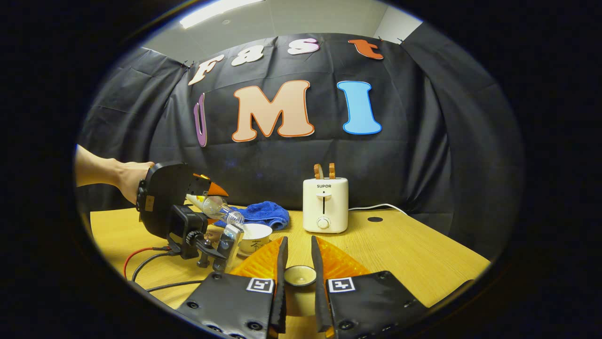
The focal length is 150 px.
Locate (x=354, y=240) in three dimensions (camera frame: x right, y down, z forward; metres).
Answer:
(0.134, 0.194, 0.329)

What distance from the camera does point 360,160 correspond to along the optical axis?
22.53 inches

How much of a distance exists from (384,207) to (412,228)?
0.248m

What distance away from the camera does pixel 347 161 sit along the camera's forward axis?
58.7 centimetres

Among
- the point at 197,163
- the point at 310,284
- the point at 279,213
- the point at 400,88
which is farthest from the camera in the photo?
the point at 197,163

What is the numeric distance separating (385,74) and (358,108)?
1.054 ft

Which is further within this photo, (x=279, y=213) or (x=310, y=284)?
(x=279, y=213)

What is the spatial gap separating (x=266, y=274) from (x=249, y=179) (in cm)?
65.7

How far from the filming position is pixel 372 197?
0.581 m

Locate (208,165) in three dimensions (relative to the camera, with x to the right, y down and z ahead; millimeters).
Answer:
(-512, -47, 709)

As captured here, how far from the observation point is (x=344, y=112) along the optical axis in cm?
57.0

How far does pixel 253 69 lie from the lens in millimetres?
622

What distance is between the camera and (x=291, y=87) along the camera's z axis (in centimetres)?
58.9

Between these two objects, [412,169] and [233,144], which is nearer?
[412,169]

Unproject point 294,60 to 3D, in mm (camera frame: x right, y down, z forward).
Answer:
(-40, -687, 587)

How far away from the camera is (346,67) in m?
0.548

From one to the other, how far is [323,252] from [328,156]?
1.747 feet

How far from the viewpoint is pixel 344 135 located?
22.77 inches

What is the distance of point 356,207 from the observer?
603 millimetres

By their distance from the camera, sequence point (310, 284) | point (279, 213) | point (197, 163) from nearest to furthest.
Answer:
point (310, 284), point (279, 213), point (197, 163)

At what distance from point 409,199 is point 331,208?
0.430 m

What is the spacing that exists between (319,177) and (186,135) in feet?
2.900
